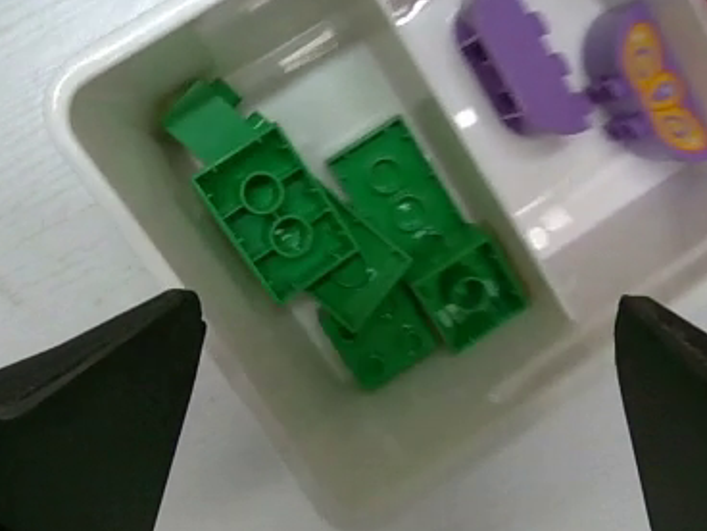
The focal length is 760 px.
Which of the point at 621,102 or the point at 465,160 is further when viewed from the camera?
the point at 621,102

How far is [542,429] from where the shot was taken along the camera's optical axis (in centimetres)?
30.6

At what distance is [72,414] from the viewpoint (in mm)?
105

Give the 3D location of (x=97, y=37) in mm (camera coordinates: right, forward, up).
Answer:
(-90, 271, 80)

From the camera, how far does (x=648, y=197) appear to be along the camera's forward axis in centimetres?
28.7

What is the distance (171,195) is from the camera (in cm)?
22.6

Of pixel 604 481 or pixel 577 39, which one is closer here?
pixel 577 39

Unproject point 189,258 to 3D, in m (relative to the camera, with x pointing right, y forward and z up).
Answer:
(-0.043, 0.206, 0.002)

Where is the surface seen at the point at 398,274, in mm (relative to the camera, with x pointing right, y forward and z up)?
(15, 252, -3)

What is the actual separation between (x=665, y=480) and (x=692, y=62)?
0.18 meters

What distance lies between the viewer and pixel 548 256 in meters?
0.29

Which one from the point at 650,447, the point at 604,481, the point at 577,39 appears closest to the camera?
the point at 650,447

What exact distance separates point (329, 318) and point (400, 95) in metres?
0.09

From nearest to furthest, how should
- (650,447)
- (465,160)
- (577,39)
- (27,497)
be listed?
(27,497) → (650,447) → (465,160) → (577,39)

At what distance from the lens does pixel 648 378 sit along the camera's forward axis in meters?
0.12

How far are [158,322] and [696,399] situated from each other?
0.290 ft

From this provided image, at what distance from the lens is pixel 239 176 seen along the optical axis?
9.23 inches

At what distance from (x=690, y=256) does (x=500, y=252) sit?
6.2cm

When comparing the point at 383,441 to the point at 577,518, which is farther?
the point at 577,518

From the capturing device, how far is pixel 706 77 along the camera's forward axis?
0.24 m

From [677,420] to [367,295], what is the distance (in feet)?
0.51

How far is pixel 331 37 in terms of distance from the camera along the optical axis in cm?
27.2
